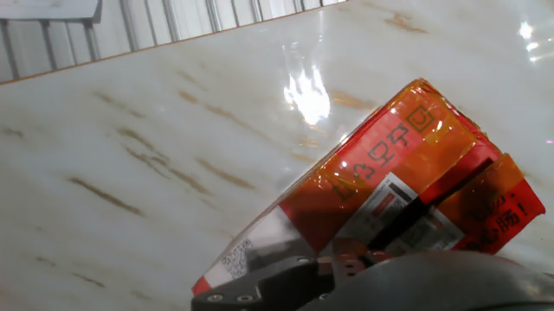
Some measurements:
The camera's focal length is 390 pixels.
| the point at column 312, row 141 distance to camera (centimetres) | 41 |
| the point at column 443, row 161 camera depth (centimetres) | 26 |
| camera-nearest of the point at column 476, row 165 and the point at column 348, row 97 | point at column 476, row 165 |
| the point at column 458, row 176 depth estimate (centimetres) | 26 |
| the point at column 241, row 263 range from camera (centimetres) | 27 |
